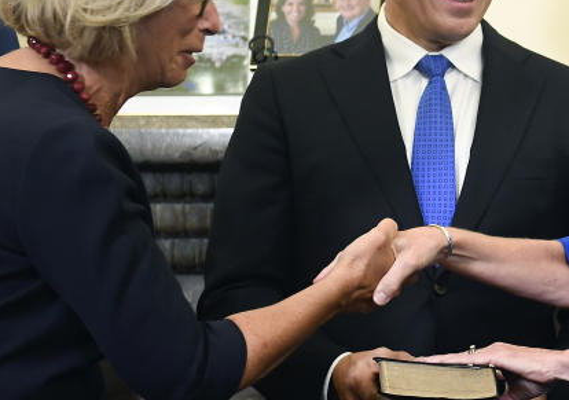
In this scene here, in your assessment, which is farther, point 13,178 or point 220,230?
point 220,230

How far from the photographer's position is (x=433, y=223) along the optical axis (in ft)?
7.19

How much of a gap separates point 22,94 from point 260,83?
669 millimetres

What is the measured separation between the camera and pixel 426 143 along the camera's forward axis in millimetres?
2193

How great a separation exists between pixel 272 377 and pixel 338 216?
30cm

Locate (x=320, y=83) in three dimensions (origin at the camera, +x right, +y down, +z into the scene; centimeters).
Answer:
(6, -21, 223)

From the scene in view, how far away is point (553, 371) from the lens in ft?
5.98

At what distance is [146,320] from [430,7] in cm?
90

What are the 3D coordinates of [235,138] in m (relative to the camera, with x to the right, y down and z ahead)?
(-0.08, -0.11, 2.21)

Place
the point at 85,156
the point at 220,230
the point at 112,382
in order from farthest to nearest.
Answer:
the point at 112,382, the point at 220,230, the point at 85,156

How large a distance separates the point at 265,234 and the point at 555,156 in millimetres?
516

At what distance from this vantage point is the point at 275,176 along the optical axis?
2163 mm

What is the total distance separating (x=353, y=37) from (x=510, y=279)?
0.55 meters

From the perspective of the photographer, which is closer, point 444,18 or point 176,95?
point 444,18

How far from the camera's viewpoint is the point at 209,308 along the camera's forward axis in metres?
2.10

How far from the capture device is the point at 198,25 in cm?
185

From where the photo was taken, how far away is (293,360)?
80.5 inches

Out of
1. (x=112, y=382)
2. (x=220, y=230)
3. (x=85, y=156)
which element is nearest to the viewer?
(x=85, y=156)

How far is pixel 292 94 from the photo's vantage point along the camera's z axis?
2.22m

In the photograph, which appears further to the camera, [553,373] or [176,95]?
[176,95]

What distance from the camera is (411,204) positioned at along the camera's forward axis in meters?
2.15

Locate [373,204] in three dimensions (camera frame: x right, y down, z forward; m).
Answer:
(0.15, 0.01, 2.15)

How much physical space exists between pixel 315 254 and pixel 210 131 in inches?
23.2
